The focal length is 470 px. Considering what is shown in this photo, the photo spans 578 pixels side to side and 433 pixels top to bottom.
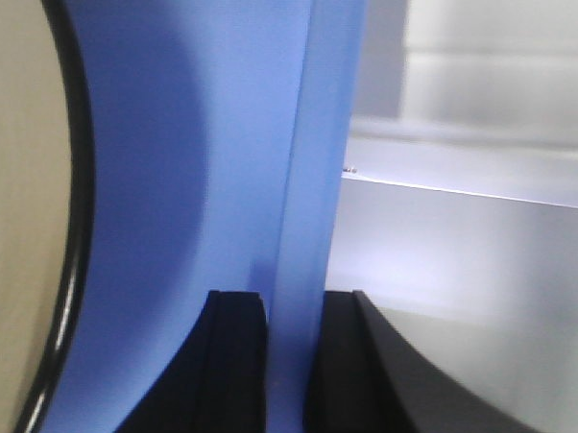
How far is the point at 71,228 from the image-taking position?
97 millimetres

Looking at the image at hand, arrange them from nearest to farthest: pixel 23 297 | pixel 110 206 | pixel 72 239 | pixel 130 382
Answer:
pixel 72 239 → pixel 23 297 → pixel 130 382 → pixel 110 206

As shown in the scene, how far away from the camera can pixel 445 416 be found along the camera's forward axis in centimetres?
6.6

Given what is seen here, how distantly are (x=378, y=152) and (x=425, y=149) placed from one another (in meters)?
0.019

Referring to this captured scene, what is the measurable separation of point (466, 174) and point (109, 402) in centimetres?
15.8

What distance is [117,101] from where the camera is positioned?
0.183m

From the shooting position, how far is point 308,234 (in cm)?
10.4

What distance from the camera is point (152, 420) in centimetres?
6.8

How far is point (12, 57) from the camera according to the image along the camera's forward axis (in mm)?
128

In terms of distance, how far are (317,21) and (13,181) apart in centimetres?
9.5

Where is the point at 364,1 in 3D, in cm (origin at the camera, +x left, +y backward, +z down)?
(-1.6, -10.3, -4.7)

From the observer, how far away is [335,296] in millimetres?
106

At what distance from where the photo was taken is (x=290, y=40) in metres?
0.158

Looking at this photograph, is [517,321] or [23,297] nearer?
[23,297]

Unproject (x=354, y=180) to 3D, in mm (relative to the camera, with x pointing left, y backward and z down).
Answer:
(-29, -211, -16)

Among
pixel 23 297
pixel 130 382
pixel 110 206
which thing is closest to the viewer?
pixel 23 297

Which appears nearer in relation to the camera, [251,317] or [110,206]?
[251,317]

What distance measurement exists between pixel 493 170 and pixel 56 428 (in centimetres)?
18.1

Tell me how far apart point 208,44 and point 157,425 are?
0.142 metres

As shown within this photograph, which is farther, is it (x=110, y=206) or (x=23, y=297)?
(x=110, y=206)

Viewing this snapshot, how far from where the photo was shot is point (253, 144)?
0.530 ft

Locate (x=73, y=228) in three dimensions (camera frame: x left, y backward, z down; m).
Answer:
(0.043, -0.096, 0.002)
